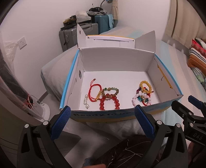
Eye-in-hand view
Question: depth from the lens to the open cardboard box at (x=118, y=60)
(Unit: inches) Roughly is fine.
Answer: Close to 13in.

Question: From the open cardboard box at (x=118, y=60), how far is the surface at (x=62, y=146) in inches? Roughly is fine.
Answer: It comes to 26in.

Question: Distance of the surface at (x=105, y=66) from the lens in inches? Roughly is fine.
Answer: 14in, roughly.

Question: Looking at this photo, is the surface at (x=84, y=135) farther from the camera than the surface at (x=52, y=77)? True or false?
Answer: true

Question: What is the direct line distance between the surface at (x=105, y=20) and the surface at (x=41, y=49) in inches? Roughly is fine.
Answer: ~36in

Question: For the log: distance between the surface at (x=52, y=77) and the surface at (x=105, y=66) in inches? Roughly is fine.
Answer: Close to 11in.

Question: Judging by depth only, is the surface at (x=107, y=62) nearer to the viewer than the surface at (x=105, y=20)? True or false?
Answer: true

